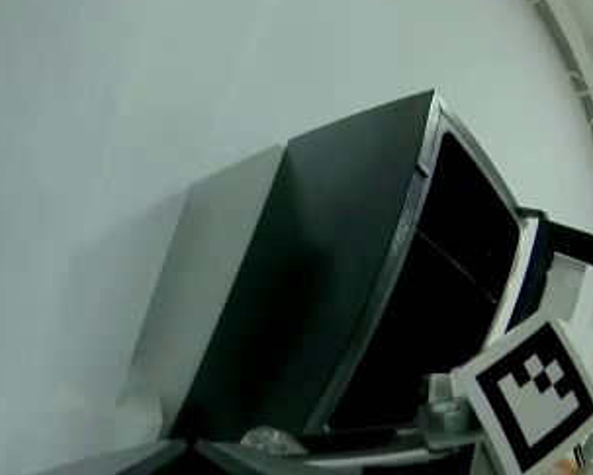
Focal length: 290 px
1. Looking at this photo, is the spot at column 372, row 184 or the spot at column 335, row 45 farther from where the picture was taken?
spot at column 335, row 45
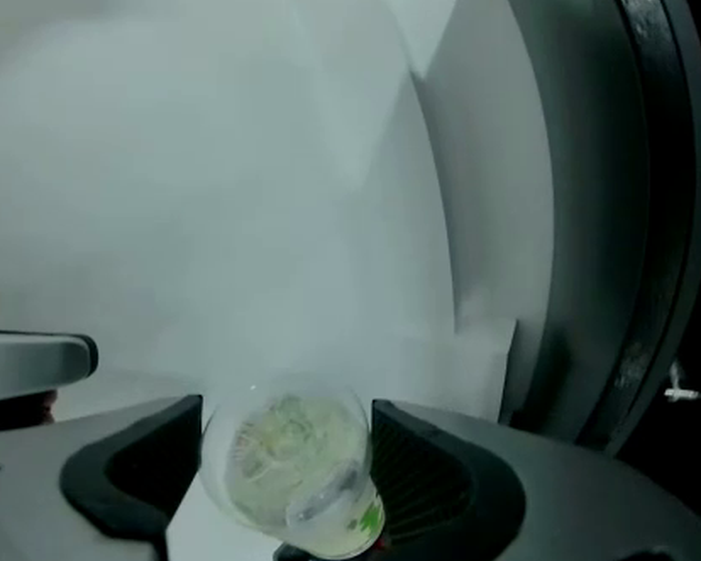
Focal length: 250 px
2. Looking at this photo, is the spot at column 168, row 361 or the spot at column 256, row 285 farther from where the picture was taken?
spot at column 256, row 285
